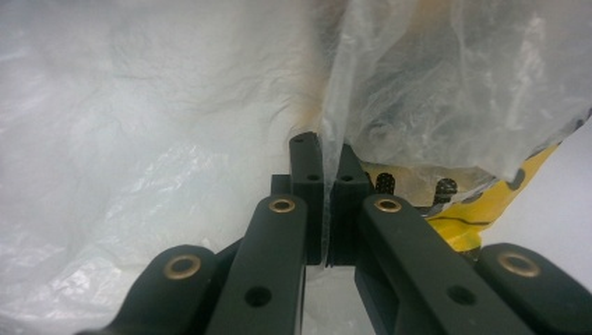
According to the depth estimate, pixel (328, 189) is 9 centimeters from the camera.
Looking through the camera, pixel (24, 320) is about 15 centimeters away.
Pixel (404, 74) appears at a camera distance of 13 centimeters.
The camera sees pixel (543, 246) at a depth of 19 centimeters.
